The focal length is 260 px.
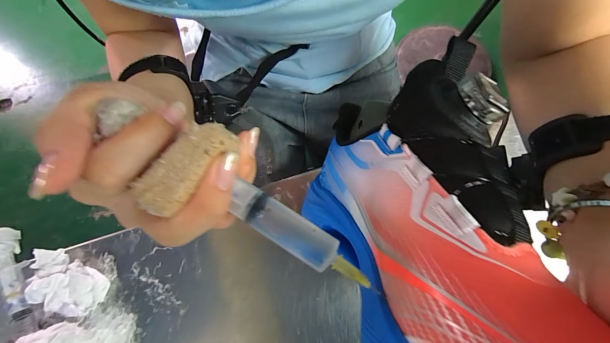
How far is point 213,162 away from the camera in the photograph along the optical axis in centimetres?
10.5

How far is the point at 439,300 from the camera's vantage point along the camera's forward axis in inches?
3.54

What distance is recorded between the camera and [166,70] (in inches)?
9.50

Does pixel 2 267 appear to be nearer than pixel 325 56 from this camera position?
Yes

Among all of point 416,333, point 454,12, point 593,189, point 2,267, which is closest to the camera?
point 416,333

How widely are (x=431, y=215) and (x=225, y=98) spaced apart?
0.225 m

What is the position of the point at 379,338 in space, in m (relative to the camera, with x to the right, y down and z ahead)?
(0.031, 0.069, 0.108)

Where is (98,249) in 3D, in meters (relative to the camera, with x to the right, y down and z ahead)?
(-0.221, 0.083, 0.279)

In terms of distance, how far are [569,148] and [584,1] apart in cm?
10.7

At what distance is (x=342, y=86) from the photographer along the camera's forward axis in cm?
41.8

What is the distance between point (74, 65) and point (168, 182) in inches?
67.53

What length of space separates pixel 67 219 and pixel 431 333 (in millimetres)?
1455

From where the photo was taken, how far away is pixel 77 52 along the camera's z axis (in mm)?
1343

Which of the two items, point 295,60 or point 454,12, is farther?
point 454,12

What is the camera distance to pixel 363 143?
0.174 m

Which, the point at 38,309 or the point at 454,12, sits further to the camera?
the point at 454,12

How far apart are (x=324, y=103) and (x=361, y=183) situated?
11.36 inches

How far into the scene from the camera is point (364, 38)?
382mm

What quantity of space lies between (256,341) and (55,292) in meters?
0.199

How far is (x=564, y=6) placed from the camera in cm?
18.5

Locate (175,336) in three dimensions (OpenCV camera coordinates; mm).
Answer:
(-127, 161, 255)

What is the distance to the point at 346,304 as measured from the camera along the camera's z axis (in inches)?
10.09

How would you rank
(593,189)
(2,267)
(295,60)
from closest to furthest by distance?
(593,189) → (2,267) → (295,60)
